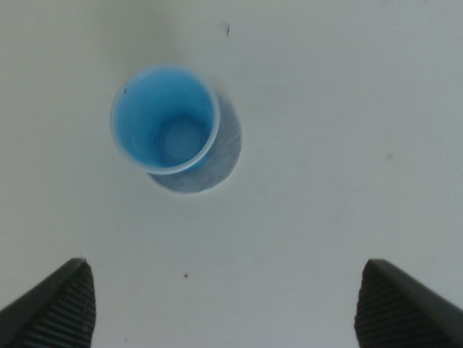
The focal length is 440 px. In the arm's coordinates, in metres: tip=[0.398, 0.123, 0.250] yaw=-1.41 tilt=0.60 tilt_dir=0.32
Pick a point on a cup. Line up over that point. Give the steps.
Cup: at (165, 117)
Going straight down, the gripper lands at: (244, 287)
Error right in the image ~ -0.061 m
Error up in the image ~ 0.136 m
Image right, in the arm's axes = (cos(yaw), sin(yaw)) = (cos(-1.41), sin(-1.41)) = (0.160, -0.987)
Image up, in the arm's axes = (-sin(yaw), cos(yaw)) = (0.987, 0.160)
Move = error right * image right + error up * image up = -0.061 * (0.160, -0.987) + 0.136 * (0.987, 0.160) = (0.124, 0.082) m
Target = tip + move = (0.398, 0.123) + (0.124, 0.082) = (0.522, 0.205) m
Distance to move = sqrt(0.124**2 + 0.082**2) = 0.149 m
Lined up to begin with (within 0.02 m)? 0.149 >= 0.02, so no
